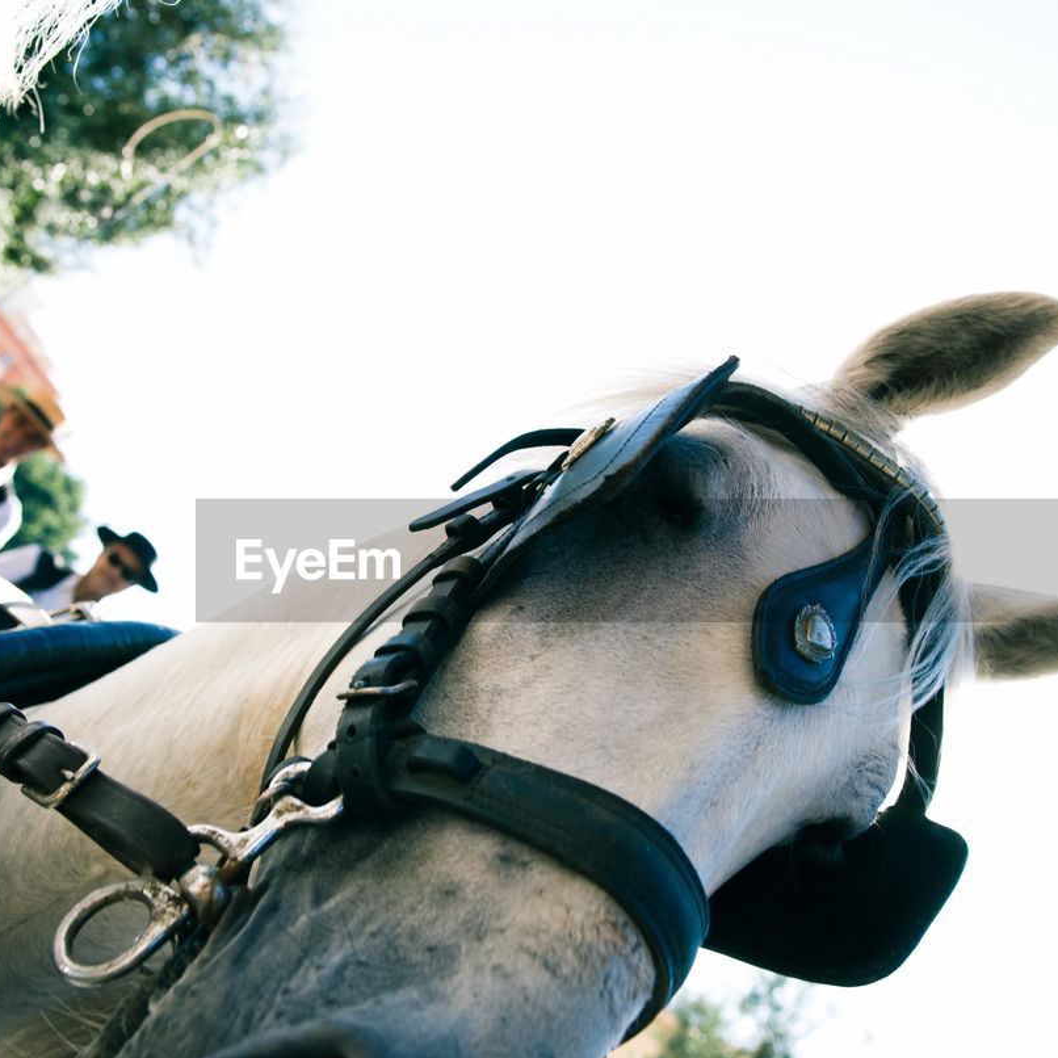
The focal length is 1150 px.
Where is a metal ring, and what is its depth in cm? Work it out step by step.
Position in the image: (141, 945)
Edge pixels: (57, 965), (179, 895)
Size in the image = √((179 - 57)² + (965 - 895)²) = 141 px
Real size ≈ 6.9 cm
Distance = focal length × real size / size in the image = 1150 × 6.9 / 141 = 56.3 cm
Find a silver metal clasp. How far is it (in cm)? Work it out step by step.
Position in the image: (193, 884)
Edge pixels: (58, 970), (340, 800)
Size in the image = √((340 - 58)² + (970 - 800)²) = 329 px
Real size ≈ 16.2 cm
Distance = focal length × real size / size in the image = 1150 × 16.2 / 329 = 56.6 cm
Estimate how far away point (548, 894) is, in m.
0.534
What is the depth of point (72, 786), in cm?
61.3
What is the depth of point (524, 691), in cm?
61.0
